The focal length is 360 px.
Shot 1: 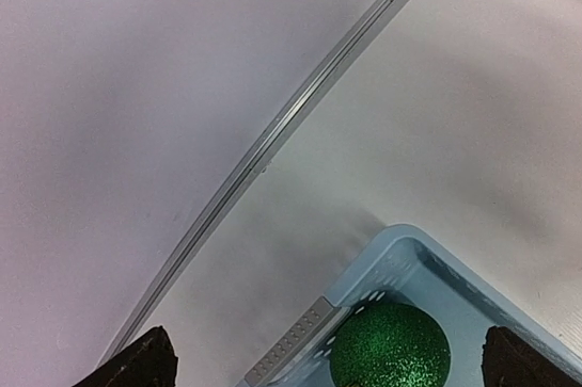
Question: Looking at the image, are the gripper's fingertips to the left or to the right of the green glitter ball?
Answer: Left

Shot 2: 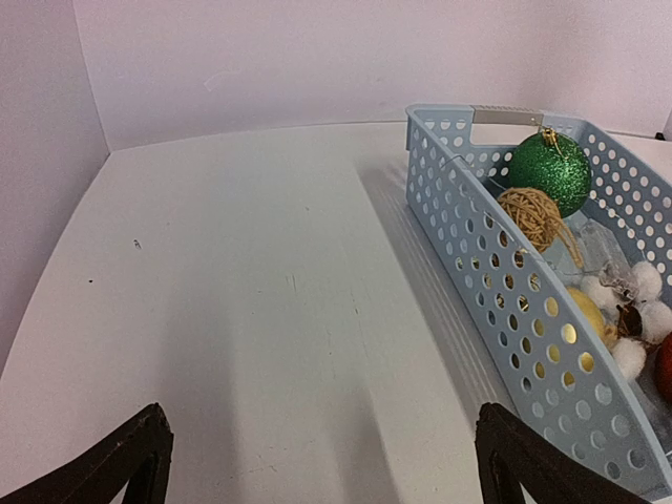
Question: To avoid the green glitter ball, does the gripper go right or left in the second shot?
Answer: Left

